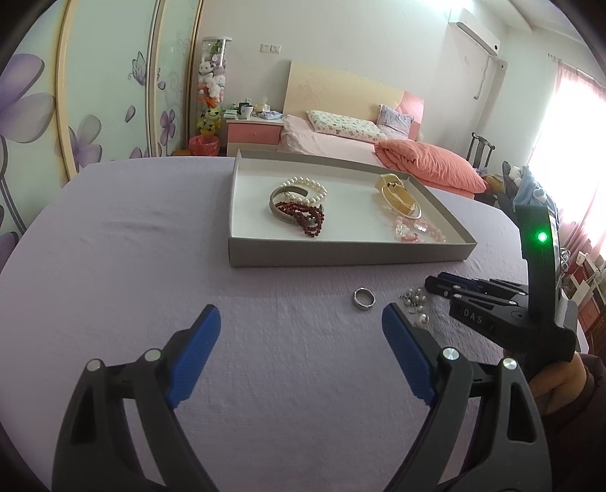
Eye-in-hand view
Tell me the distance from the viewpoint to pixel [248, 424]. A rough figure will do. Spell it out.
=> Eleven centimetres.
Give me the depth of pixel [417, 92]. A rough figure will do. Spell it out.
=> One hundred ninety centimetres.
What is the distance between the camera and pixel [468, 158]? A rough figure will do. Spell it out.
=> Two hundred seven centimetres.
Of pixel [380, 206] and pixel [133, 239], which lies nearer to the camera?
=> Pixel [133, 239].
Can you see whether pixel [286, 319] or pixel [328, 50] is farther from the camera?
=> Pixel [328, 50].
